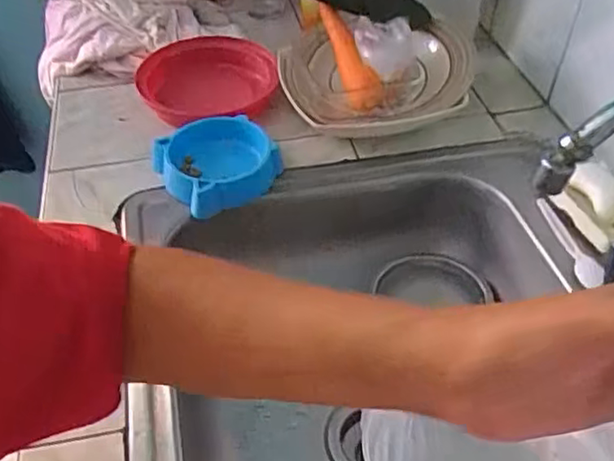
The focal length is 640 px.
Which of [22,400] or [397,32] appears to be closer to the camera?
[22,400]

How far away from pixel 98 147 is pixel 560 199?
0.599 m

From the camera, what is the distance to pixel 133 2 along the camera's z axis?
1.023m

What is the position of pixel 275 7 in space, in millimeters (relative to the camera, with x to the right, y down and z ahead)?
(-59, -402, 1179)

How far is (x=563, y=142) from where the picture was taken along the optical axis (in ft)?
1.464

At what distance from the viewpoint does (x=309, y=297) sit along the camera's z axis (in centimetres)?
29.6

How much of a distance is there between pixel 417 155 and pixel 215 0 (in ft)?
1.671

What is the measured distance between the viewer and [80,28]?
3.322 ft

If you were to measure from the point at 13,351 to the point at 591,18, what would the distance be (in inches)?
29.16

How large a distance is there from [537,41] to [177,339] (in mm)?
774

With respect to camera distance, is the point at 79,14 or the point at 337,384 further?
the point at 79,14

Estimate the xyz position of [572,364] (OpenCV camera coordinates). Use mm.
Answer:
(94, 48, 231)

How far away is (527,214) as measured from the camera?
878mm

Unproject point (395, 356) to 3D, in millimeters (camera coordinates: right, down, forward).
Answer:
(37, 54, 272)

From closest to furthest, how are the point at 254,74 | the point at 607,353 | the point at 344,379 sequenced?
1. the point at 607,353
2. the point at 344,379
3. the point at 254,74

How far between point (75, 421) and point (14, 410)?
3.9 centimetres

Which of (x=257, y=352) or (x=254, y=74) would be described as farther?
(x=254, y=74)

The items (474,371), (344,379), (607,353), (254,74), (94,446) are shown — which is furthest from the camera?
(254,74)

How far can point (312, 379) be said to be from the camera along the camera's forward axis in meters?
0.300

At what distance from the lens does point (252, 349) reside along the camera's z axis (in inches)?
12.21

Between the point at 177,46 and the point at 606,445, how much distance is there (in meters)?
0.789

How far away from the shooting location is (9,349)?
0.895ft

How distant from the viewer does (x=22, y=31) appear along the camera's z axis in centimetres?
125.2
